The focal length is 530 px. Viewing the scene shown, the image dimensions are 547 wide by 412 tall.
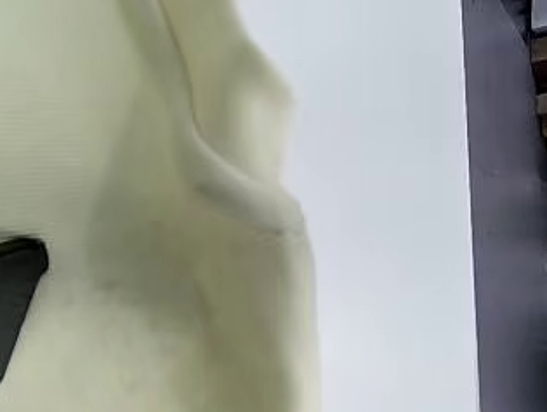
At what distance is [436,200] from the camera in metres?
0.306

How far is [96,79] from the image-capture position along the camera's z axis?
116mm

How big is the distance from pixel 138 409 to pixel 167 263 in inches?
1.26

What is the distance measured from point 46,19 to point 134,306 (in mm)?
62

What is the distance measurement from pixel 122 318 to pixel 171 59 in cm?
5.9

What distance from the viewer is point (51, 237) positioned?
0.108m

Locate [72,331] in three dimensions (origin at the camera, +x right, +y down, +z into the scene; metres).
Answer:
(-0.041, 0.026, 0.109)

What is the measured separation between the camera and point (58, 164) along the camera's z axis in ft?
0.359

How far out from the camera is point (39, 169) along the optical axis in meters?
0.107

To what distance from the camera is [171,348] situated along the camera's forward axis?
4.66 inches

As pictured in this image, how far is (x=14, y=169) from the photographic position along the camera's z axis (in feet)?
0.340

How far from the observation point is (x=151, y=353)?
117mm

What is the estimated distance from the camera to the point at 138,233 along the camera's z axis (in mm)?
117

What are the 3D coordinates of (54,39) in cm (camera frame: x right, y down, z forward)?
(-4.4, -3.4, 11.1)

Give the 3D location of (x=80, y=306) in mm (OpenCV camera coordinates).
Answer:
(-40, 21, 111)
